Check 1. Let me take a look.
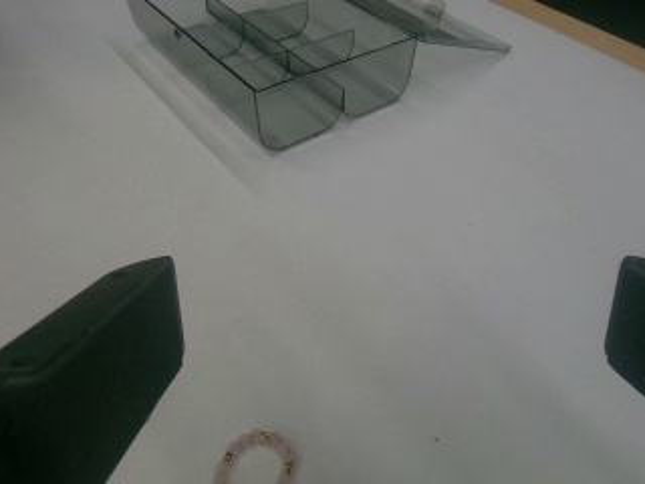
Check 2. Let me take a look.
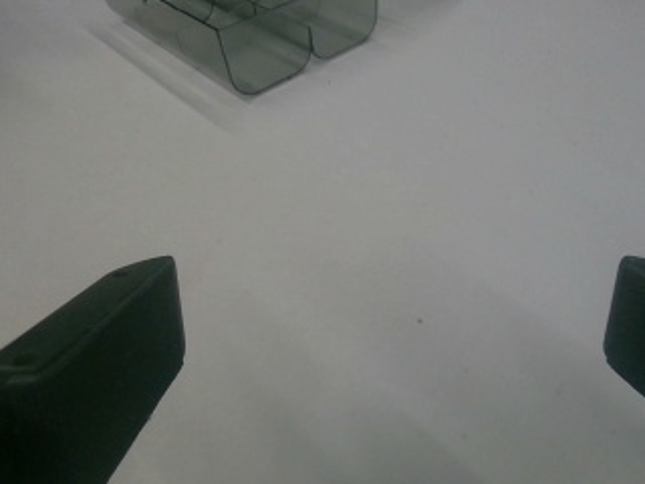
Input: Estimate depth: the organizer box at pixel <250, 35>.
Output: Approx. 24.8 centimetres
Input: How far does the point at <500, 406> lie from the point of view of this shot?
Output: Approx. 14.0 centimetres
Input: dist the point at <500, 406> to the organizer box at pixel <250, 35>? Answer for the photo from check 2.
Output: Approx. 22.4 centimetres
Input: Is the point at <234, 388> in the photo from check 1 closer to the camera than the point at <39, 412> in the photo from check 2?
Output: No
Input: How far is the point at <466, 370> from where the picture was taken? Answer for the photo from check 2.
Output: Approx. 15.0 centimetres
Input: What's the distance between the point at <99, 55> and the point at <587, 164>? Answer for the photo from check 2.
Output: Approx. 33.5 centimetres
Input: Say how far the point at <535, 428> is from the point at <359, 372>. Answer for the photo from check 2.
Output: Approx. 5.9 centimetres
